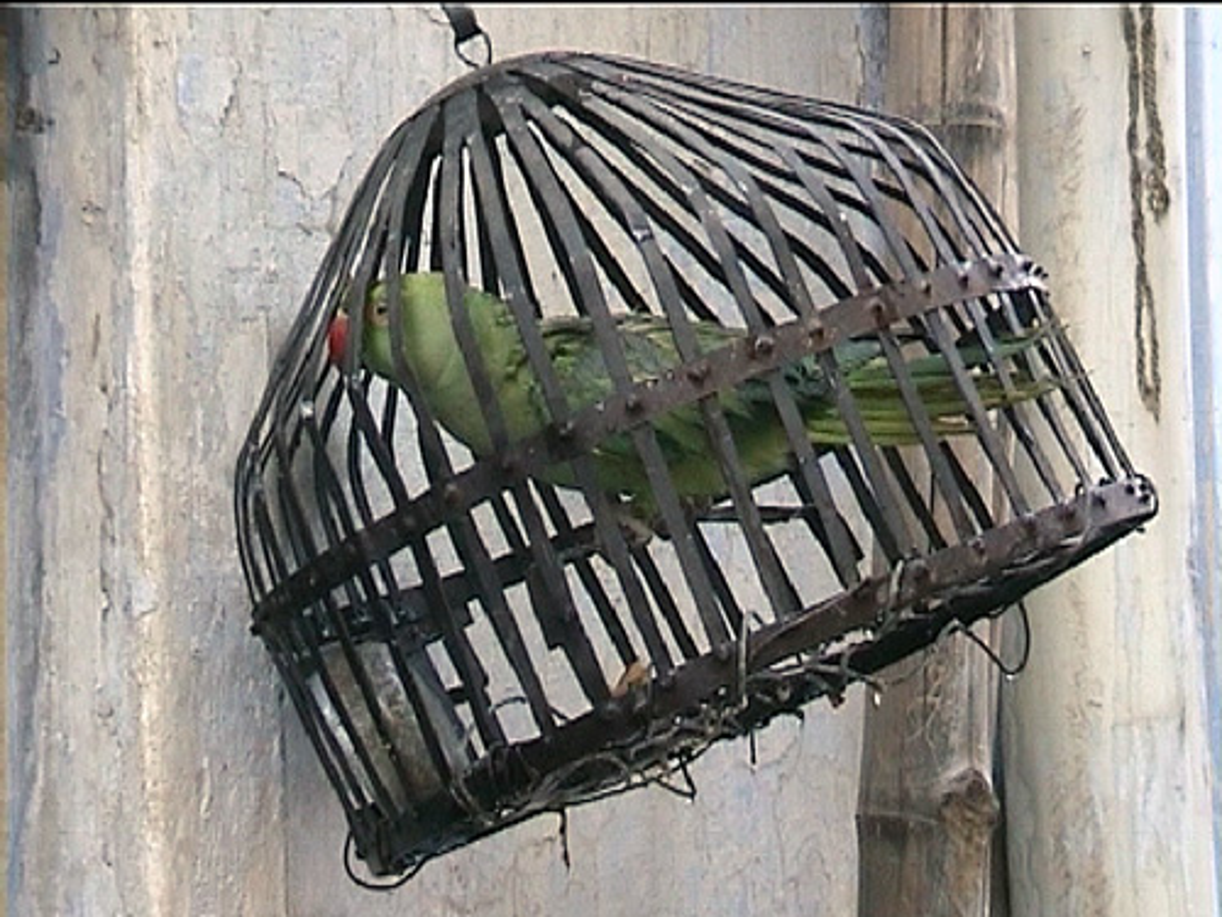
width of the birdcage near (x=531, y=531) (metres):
0.395
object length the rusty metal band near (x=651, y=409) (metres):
0.365
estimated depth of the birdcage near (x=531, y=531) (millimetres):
1213
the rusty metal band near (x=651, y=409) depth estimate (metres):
1.198
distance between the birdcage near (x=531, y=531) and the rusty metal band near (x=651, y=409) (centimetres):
7.6
